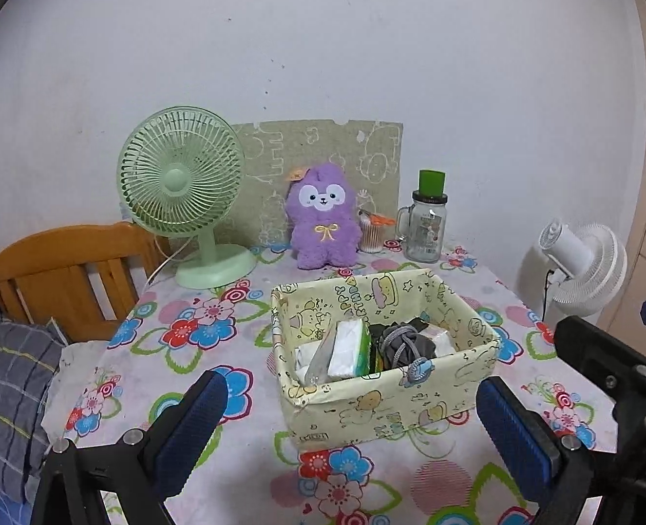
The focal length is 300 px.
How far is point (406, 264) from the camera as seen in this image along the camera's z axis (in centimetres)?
59.2

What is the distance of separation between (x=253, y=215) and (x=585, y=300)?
2.853ft

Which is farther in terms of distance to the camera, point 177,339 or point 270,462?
point 177,339

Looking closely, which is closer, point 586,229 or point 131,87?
point 131,87

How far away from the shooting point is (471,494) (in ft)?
0.59

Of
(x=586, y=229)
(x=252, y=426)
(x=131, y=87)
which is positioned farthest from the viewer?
(x=586, y=229)

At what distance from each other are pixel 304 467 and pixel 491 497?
0.18m

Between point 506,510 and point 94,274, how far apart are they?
3.205ft

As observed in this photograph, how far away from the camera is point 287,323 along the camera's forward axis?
33.5cm

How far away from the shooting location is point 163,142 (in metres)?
0.38

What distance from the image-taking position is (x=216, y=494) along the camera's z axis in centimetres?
19.5

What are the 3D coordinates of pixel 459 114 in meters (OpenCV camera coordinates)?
(0.318, -0.366, 0.609)

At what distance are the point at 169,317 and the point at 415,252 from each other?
1.587 feet

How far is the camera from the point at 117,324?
28.36 inches

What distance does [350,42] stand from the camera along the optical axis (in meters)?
0.53

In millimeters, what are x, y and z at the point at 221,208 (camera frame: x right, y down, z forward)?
(-168, -90, 473)

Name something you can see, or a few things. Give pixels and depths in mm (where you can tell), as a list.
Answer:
- wooden headboard (70, 264)
- grey rolled cloth (404, 338): 272 mm
- purple plush toy (322, 218): 570 mm
- cotton-swab cup (372, 235): 635 mm
- pale yellow cartoon-print box (387, 406): 217 mm
- green desk fan (184, 191): 415 mm

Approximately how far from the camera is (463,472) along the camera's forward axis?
204 millimetres
